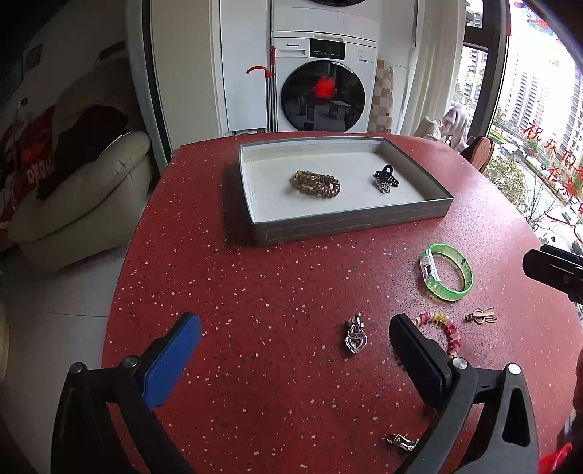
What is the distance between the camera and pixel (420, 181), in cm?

In this image, the depth of pixel (420, 181) is roughly 33.0 cm.

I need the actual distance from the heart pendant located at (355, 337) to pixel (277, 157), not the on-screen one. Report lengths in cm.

The real-world distance between the heart pendant located at (355, 337) and pixel (277, 157) is approximately 32.5 cm.

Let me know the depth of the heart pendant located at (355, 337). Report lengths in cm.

Seen from the camera, the heart pendant located at (355, 337) lies at a depth of 17.7 cm.

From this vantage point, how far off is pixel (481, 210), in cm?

From the viewpoint of this photo, pixel (481, 210) is 31.5 cm away.

